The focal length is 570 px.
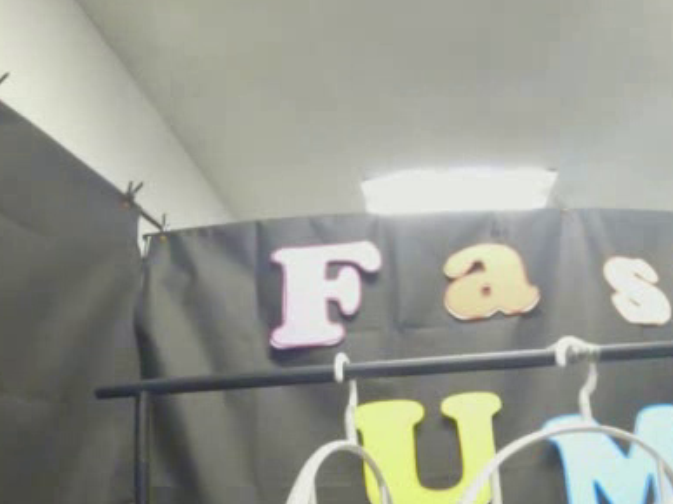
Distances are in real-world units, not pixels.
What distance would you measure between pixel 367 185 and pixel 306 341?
2.08 metres

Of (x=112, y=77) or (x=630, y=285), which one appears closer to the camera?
(x=630, y=285)

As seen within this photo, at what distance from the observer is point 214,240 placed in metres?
1.50

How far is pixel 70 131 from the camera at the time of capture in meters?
1.57

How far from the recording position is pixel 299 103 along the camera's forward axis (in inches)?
100.75

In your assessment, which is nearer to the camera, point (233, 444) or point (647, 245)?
point (233, 444)

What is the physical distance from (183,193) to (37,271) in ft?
5.18

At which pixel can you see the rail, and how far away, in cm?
(503, 360), 50.2 cm

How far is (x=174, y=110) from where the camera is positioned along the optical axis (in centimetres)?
250.4

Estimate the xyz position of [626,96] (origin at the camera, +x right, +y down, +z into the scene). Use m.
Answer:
(1.381, -0.966, 2.402)

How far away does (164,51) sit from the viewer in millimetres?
2124

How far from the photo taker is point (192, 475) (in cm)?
105.0

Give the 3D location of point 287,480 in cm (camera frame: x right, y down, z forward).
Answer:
(-10.5, 53.7, 106.5)

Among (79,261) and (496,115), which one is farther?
(496,115)

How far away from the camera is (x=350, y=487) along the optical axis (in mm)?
1052

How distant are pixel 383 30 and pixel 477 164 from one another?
1213mm

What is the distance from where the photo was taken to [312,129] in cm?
275.6

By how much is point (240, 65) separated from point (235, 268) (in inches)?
51.52
